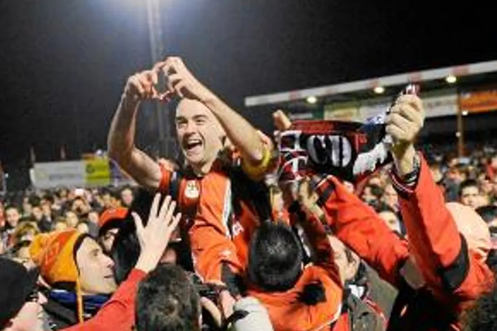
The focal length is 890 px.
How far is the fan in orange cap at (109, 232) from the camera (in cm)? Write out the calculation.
Opposite edges: (126, 207), (105, 252)
True size ~ 29.3 cm
Size in the image = sqrt((126 - 105)**2 + (252 - 207)**2) = 50 px
Distance from the camera = focal length * true size / size in the image = 890 * 29.3 / 50 = 521.5 cm
